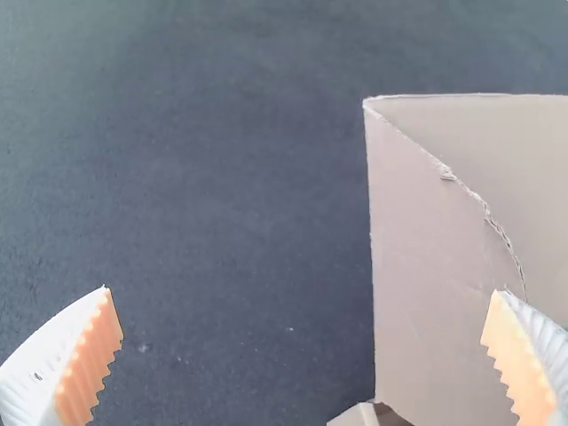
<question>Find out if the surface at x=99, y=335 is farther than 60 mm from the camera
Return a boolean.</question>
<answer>True</answer>
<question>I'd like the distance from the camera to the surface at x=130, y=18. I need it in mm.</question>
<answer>442</answer>
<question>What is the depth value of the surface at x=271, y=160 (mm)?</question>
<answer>368</answer>
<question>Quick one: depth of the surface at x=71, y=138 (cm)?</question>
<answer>35.1</answer>
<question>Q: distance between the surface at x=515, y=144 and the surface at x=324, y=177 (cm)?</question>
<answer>19.5</answer>
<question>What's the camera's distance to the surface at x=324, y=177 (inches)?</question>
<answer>14.4</answer>
